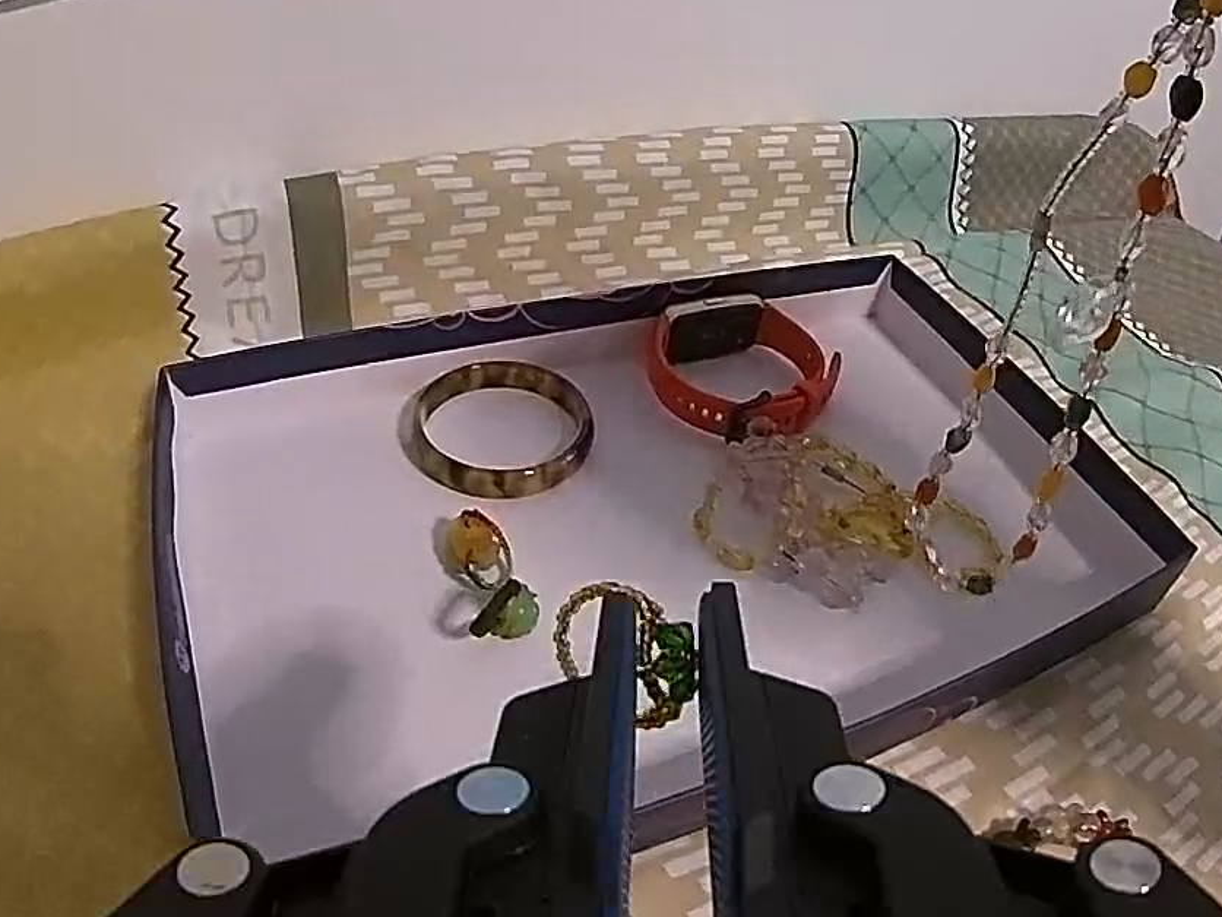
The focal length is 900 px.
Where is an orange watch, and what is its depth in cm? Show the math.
Location: (725, 326)
Endpoints: (652, 325), (822, 410)
Size in pixels = sqrt((822 - 652)^2 + (410 - 325)^2) = 190 px
Real size ≈ 6.9 cm
Depth = focal length * real size / size in pixels = 900 * 6.9 / 190 = 32.7 cm
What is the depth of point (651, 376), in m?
0.323
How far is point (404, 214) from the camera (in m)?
0.361
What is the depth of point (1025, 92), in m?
0.537
